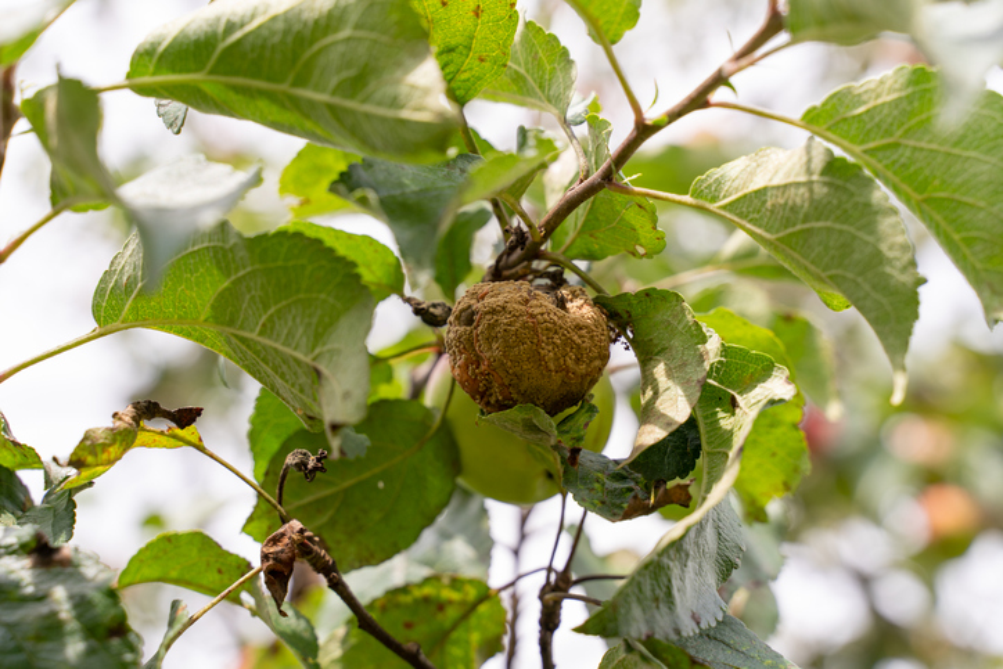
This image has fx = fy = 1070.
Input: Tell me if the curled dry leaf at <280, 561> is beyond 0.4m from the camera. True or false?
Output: False.
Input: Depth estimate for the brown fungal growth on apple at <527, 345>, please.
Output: 28.0cm.
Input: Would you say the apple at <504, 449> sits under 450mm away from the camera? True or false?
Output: True.
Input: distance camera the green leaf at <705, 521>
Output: 26.0cm.
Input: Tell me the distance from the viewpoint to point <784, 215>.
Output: 26.9cm.
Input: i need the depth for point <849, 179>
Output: 25.8cm.
